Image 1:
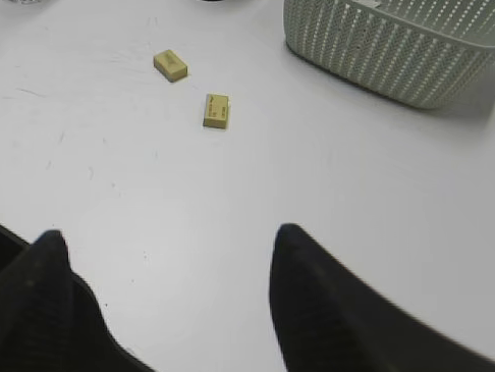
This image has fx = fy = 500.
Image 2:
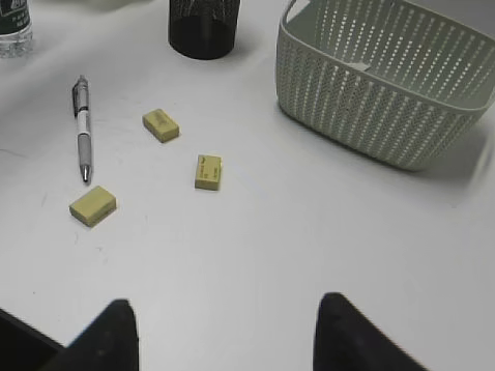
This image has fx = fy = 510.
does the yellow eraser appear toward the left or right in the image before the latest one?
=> left
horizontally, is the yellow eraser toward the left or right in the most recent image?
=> left
